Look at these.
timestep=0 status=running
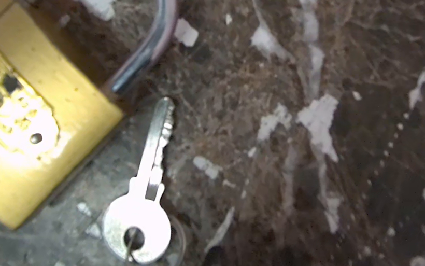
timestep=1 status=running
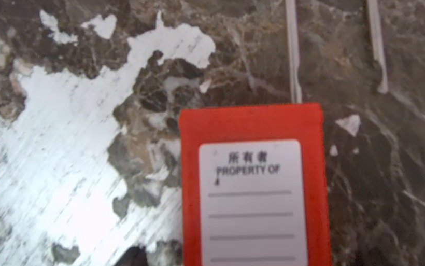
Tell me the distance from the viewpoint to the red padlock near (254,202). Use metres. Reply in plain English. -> The z-distance from the camera to the red padlock near (254,202) is 0.094 m.
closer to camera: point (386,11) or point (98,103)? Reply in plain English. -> In the depth comparison of point (386,11) and point (98,103), the closer one is point (386,11).
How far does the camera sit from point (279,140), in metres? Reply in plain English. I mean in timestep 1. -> The camera is separated from point (279,140) by 0.092 m.
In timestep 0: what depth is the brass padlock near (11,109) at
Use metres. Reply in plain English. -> Relative to the camera, the brass padlock near (11,109) sits at a depth of 0.091 m.
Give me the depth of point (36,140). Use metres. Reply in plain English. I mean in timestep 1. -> The estimated depth of point (36,140) from the camera is 0.127 m.
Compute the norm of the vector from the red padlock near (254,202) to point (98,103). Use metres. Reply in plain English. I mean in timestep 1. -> Taking depth into account, the red padlock near (254,202) and point (98,103) are 0.062 m apart.
